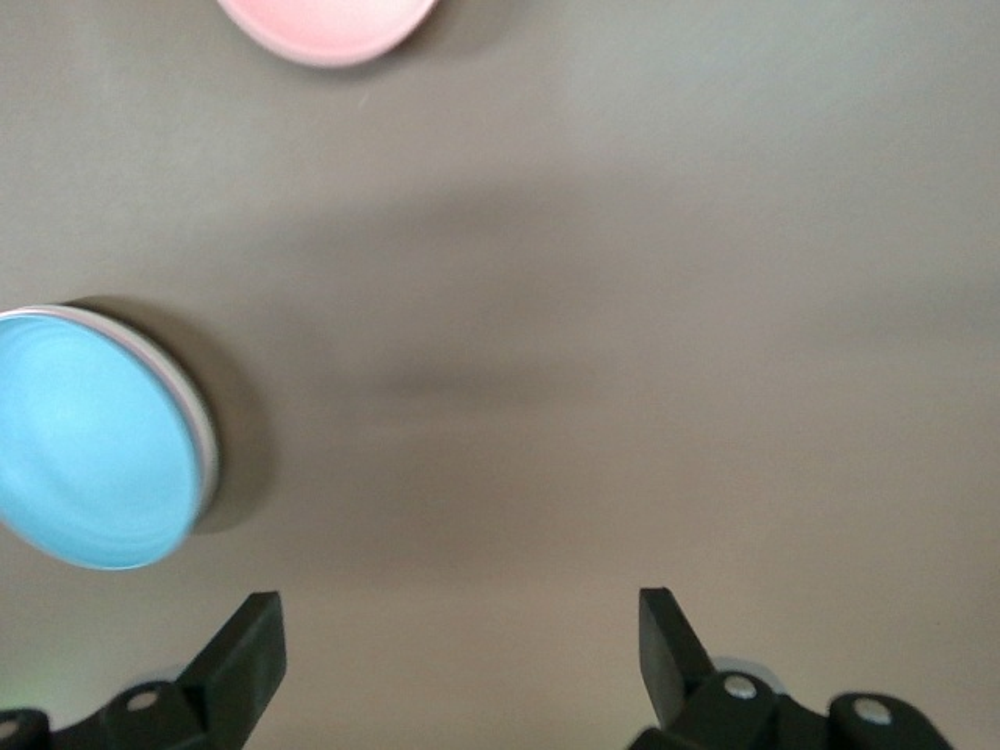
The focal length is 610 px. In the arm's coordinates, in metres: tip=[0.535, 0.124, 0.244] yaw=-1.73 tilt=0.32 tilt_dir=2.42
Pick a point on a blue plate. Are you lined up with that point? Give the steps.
Blue plate: at (94, 438)
Spot straight below the gripper: (549, 327)
Gap right in the image ≈ -0.328 m
Gap up in the image ≈ -0.086 m
Image right, in the arm's axes = (cos(yaw), sin(yaw)) = (cos(-1.73), sin(-1.73)) = (-0.159, -0.987)
Image up, in the arm's axes = (-sin(yaw), cos(yaw)) = (0.987, -0.159)
Move = gap right × image right + gap up × image up = -0.328 × (-0.159, -0.987) + (-0.086) × (0.987, -0.159) = (-0.033, 0.337) m
Target = tip + move = (0.535, 0.124) + (-0.033, 0.337) = (0.502, 0.461) m
Length of the move = √((-0.033)² + 0.337²) = 0.339 m
Lined up (within 0.02 m)? 0.339 ≥ 0.02, so no
